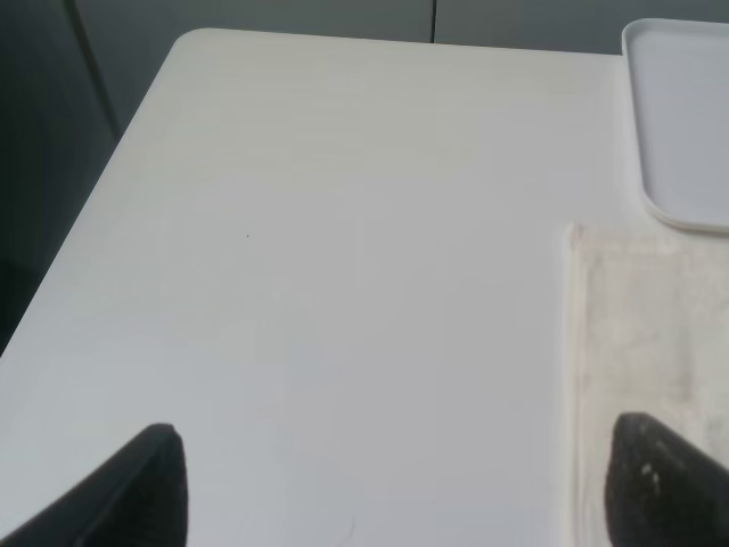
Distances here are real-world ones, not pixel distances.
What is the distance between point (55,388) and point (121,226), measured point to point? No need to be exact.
~13 cm
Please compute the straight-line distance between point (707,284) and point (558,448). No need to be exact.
~17 cm
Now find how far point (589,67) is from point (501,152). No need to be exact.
~15 cm
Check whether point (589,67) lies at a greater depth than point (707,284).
Yes
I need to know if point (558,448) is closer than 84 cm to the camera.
Yes
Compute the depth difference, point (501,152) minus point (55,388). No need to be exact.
~14 cm
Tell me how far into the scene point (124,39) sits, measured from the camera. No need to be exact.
~75 cm
